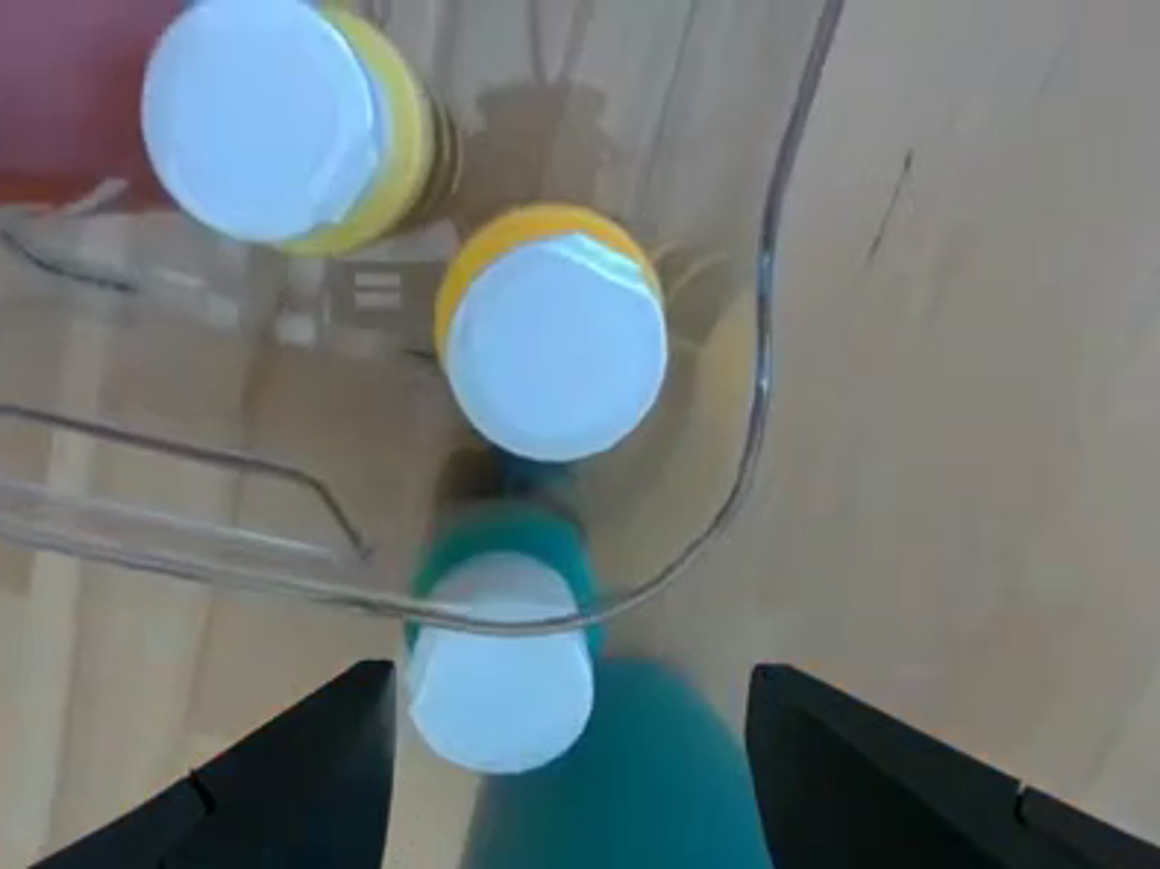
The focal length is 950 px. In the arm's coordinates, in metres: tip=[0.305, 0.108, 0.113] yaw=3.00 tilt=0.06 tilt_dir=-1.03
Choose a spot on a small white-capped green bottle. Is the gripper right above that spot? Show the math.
Small white-capped green bottle: pixel (497, 685)
Going straight down, the gripper lands at: (561, 619)
Gap right in the image: about -0.009 m
Gap up in the image: about -0.008 m
Image right, in the arm's axes = (cos(yaw), sin(yaw)) = (cos(3.00), sin(3.00)) = (-0.990, 0.141)
Image up, in the arm's axes = (-sin(yaw), cos(yaw)) = (-0.141, -0.990)
Move = gap right * image right + gap up * image up = -0.009 * (-0.990, 0.141) + (-0.008) * (-0.141, -0.990) = (0.010, 0.007) m
New position = tip + move = (0.305, 0.108) + (0.010, 0.007) = (0.315, 0.115) m
Distance to move = sqrt(0.010^2 + 0.007^2) = 0.012 m
Lined up (within 0.02 m)? 0.012 < 0.02, so yes
